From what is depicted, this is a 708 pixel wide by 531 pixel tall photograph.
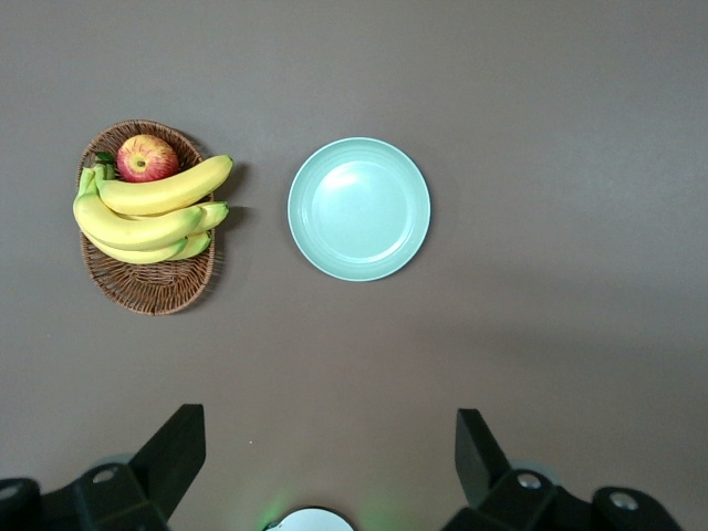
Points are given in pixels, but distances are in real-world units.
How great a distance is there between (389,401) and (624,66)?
57.0 cm

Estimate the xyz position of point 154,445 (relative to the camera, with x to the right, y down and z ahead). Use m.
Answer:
(-0.057, 0.049, 0.120)

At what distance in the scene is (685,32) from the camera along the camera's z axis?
548mm

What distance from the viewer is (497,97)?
57.9cm

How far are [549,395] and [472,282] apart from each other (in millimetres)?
211

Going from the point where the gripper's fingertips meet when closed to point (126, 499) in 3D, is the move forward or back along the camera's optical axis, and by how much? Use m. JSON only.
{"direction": "back", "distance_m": 0.070}

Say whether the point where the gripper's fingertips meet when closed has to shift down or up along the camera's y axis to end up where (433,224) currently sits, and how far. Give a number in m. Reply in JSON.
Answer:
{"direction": "up", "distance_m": 0.129}

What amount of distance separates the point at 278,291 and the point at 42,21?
1.678 feet

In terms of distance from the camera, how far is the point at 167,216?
548 millimetres

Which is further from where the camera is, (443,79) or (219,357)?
(219,357)

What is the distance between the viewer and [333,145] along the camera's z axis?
58.5 centimetres

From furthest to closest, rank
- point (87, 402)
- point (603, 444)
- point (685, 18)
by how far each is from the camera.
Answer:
point (87, 402) > point (603, 444) > point (685, 18)

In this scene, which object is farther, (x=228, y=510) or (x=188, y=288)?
(x=228, y=510)

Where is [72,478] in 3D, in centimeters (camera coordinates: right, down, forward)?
(-49.7, 36.3, 74.1)

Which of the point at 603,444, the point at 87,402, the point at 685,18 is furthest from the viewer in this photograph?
the point at 87,402

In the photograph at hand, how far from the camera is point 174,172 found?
1.909ft

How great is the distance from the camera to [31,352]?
0.70m

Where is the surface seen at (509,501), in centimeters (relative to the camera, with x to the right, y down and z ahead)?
(3.5, 5.3, 9.7)

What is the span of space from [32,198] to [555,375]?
84.5 centimetres

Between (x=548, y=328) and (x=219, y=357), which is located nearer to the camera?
(x=548, y=328)

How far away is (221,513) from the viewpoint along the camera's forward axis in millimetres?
729

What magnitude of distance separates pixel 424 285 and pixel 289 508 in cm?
44.1

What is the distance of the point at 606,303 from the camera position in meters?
0.61

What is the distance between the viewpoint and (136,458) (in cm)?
11.7

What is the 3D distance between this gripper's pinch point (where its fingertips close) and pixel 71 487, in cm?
8.5

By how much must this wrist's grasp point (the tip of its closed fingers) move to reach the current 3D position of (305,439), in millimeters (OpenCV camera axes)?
(-73, 212, 527)

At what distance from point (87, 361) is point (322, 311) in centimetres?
40.3
